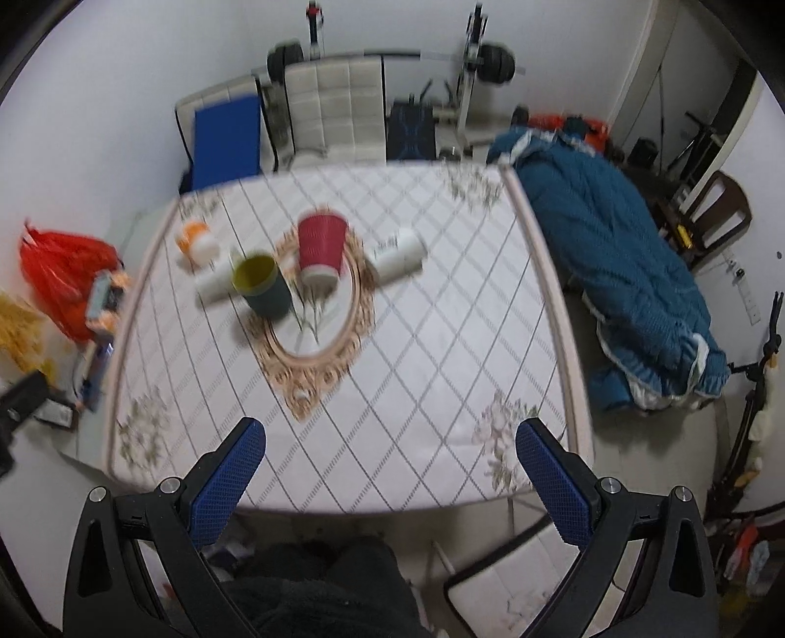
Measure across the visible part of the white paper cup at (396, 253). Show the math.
Actual span ~ 9.7 cm
Edges: (368, 266), (424, 242)
Span in the image = sqrt((424 - 368)**2 + (266 - 242)**2) = 61 px
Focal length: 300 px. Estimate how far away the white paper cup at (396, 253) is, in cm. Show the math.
Distance = focal length * actual span / span in the image = 300 * 9.7 / 61 = 47.7 cm
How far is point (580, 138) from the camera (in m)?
1.560
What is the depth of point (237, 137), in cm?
90.6
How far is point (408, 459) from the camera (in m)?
0.402
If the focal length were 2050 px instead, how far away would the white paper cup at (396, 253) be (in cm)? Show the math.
Distance = focal length * actual span / span in the image = 2050 * 9.7 / 61 = 326.0 cm
